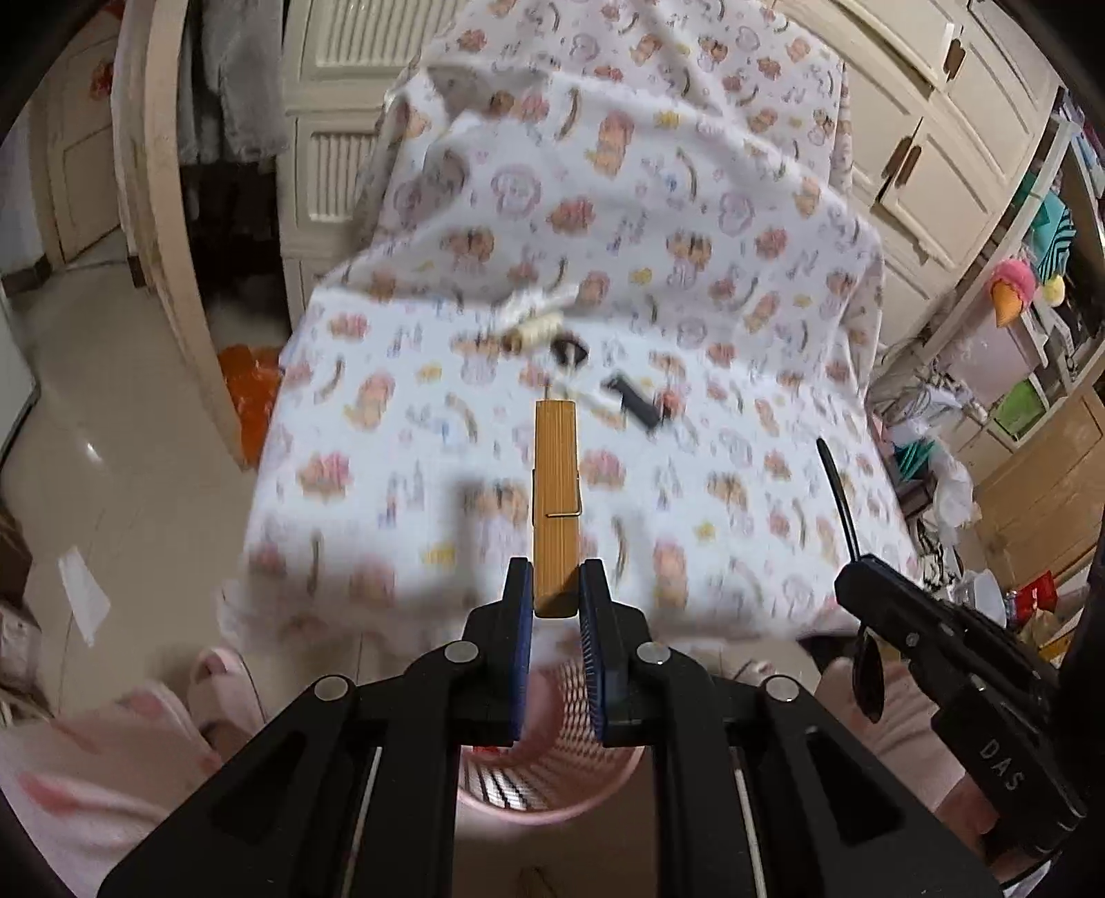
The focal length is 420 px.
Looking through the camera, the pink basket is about 40.5 cm away.
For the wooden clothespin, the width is 1.4 cm.
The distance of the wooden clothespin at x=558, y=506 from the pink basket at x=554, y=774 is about 45.5 cm.
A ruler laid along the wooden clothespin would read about 7.0 cm.
